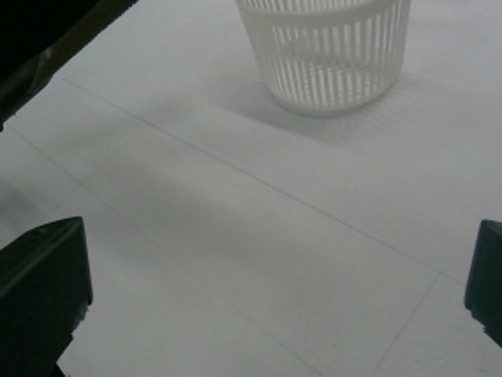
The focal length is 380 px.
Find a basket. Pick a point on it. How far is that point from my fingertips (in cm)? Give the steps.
Where the fingertips would meet: at (270, 240), depth ≈ 11.2 cm
Basket: at (328, 43), depth ≈ 27.1 cm
Forward = object depth - fingertip depth = 27.1 - 11.2 = 15.9 cm
Right of the fingertips ≈ 5.4 cm
Down from the fingertips ≈ -12.9 cm
Distance = √(forward² + right² + down²) = √(15.9² + 5.4² + (-12.9)²) = 21.2 cm
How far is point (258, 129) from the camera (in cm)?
34.8
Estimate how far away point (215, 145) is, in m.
0.352
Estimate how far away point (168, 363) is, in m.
0.248
